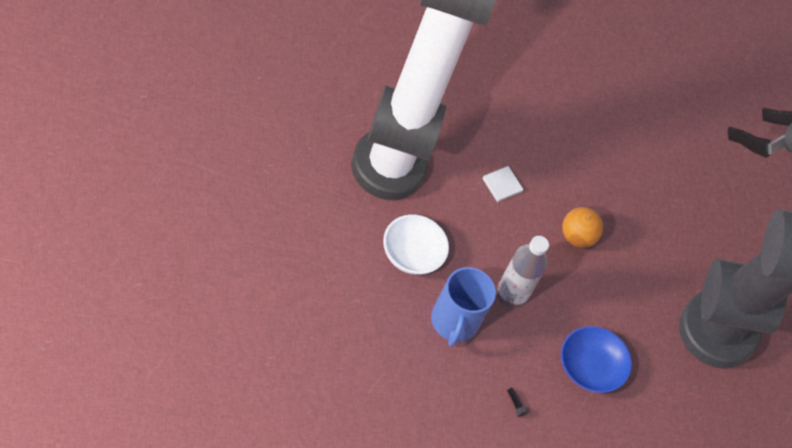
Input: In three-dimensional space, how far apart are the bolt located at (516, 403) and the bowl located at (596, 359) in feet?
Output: 0.6 feet
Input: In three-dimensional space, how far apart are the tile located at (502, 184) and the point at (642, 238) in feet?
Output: 0.9 feet
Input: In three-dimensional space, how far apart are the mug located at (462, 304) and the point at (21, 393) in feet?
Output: 2.6 feet
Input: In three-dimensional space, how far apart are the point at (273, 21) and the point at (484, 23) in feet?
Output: 2.1 feet
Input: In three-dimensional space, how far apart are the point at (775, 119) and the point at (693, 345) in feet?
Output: 1.5 feet
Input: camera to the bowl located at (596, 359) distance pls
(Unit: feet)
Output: 13.7 feet
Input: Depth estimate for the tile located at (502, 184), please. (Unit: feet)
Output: 14.1 feet
